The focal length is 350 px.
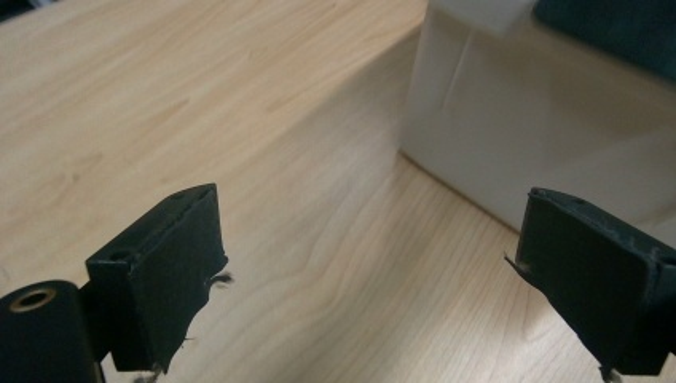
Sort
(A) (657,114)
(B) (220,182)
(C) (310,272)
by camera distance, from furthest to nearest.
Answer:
(B) (220,182) > (C) (310,272) > (A) (657,114)

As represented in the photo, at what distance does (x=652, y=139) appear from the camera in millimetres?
129

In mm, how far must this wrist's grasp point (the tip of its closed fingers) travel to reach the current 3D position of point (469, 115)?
100

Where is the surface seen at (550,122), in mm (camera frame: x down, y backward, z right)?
(-31, -152, 94)

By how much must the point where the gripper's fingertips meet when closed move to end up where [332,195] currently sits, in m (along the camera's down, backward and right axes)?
(-0.005, -0.116, -0.013)

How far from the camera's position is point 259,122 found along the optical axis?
0.854 feet

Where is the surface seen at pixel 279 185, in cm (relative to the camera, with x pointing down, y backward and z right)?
(-0.4, -23.2, -3.9)

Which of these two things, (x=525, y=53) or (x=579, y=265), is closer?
(x=579, y=265)

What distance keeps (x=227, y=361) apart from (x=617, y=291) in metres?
0.17

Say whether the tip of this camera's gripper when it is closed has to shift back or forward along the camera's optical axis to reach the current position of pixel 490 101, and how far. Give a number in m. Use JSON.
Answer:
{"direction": "forward", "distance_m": 0.053}

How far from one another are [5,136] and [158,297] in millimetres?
279

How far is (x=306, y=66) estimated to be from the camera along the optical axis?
0.29 metres

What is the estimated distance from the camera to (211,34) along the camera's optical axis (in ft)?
1.02

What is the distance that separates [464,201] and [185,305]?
19.3 centimetres

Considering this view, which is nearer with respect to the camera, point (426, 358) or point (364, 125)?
point (426, 358)

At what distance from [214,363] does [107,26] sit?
31.3 centimetres

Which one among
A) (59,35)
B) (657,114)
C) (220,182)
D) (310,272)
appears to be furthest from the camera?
(59,35)

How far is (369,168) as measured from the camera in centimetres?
24.1

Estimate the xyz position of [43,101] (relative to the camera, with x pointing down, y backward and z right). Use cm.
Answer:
(-7.0, -26.6, -22.8)

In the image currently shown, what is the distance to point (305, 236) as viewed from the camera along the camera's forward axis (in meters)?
0.21

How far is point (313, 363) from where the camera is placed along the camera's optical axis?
7.02 inches

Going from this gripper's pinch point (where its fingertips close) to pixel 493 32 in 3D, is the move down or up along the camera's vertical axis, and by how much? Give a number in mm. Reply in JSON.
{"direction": "up", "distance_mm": 73}

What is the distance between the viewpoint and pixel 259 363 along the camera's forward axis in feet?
0.58

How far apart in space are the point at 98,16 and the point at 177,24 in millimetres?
77

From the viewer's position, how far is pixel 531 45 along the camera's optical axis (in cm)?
13.6

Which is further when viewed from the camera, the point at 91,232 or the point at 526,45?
the point at 91,232

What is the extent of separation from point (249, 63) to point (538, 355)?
0.949ft
